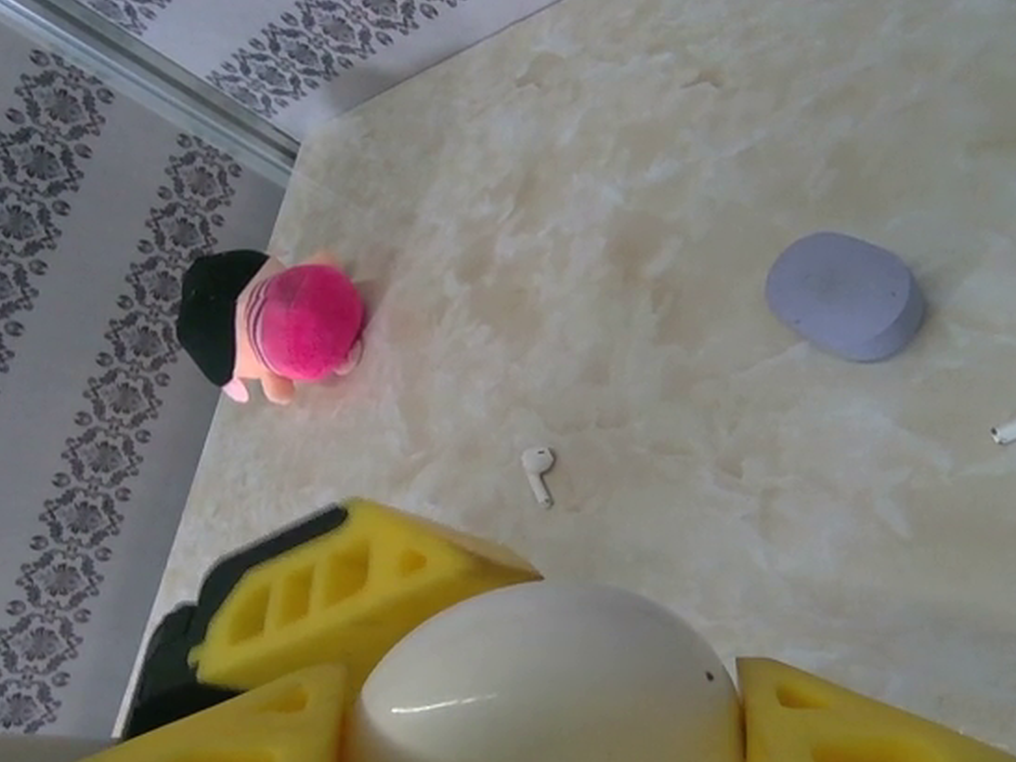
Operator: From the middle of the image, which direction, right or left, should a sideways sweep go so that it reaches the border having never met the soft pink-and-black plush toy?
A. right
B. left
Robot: A
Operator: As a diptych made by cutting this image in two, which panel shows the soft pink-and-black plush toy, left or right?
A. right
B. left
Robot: B
